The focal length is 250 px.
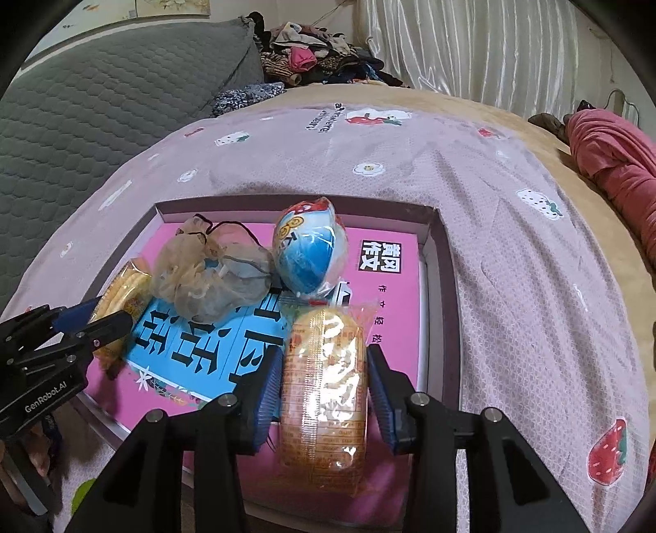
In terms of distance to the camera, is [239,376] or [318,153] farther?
[318,153]

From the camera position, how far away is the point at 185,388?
0.453ft

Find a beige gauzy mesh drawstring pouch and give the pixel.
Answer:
[213,275]

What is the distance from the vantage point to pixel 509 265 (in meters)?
0.174

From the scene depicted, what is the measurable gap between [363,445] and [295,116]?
1.979 ft

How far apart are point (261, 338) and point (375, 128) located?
16.04 inches

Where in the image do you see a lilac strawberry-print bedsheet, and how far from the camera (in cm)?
[513,287], 16.0 cm

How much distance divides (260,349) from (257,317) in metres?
0.025

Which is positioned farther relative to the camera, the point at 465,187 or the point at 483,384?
the point at 465,187

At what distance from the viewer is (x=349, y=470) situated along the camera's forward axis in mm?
80

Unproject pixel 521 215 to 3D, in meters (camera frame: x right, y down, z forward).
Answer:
(0.219, -0.079, 0.210)

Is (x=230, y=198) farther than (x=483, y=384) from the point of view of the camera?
Yes

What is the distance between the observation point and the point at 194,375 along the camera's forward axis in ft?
0.472

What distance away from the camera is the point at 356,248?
200 millimetres

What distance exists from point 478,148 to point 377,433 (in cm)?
44.6

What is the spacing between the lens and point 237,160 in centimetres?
32.8

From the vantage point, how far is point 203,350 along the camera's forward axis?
0.155m

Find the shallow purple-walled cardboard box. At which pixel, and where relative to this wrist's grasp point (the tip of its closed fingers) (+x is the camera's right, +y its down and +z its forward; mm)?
(435, 287), offset (74, -36, 33)

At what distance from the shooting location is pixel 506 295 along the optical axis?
0.157 m

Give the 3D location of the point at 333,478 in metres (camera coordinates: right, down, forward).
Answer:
(0.003, 0.076, 0.078)
